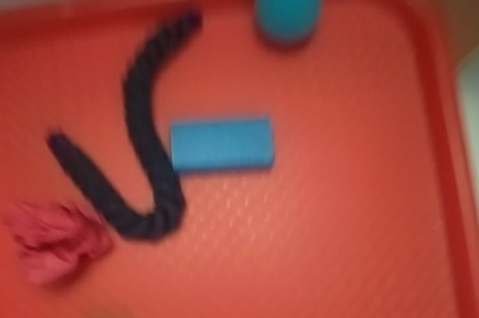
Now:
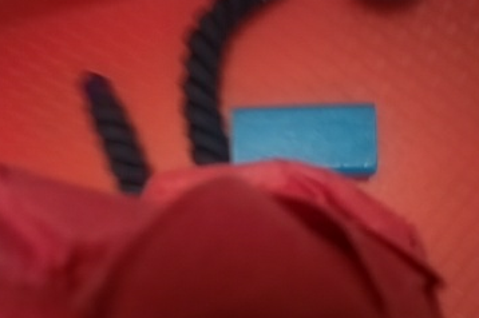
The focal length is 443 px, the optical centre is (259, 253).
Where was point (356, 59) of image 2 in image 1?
[259, 88]
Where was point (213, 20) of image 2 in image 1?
[154, 56]
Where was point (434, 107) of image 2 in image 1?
[314, 123]
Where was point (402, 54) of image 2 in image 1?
[291, 85]
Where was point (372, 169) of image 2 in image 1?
[270, 164]
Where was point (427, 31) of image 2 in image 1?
[310, 69]
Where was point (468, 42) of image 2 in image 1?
[339, 77]
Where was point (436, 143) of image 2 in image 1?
[316, 149]
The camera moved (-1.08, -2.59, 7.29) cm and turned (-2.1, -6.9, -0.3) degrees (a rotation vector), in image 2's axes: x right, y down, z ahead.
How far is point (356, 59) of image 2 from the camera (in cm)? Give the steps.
In image 1: (259, 88)
Lens distortion: small
Without the rotation = (259, 88) rotated by (2.1, 6.9, 0.3) degrees = (314, 68)
Disparity in x = 314 - 356 = -42 px
Pixels from centre = 314 - 259 = 55 px
Depth = (focal length * move right - pixels from centre * move ahead) / disparity = (443 * (-1.08) - 55 * 7.29) / (-42) = (-478.44 - 400.95) / (-42) = -879.39 / (-42) = 20.9 cm
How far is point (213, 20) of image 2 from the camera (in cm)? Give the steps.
In image 1: (154, 56)
Lens distortion: too large to triangulate
Estimated depth: about 20.3 cm
